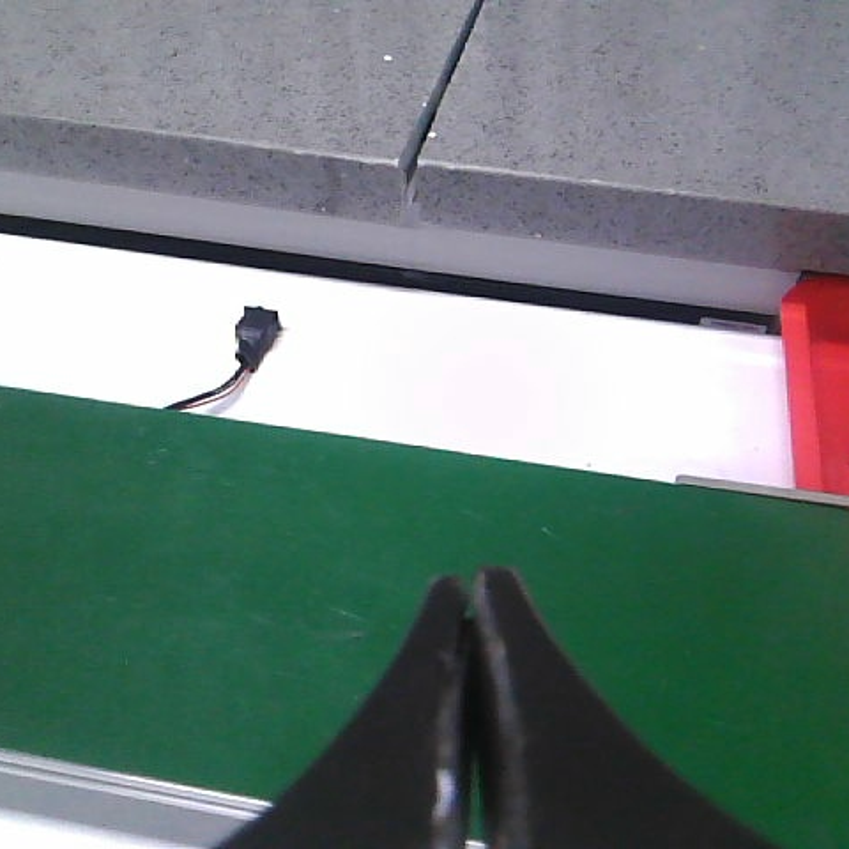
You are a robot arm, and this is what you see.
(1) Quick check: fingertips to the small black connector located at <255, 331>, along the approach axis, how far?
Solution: Around 14.9 inches to go.
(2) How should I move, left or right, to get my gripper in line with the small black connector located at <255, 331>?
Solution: That's left.
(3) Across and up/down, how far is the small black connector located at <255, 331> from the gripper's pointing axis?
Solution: It's 4.9 inches left and 2.5 inches down in the gripper's frame.
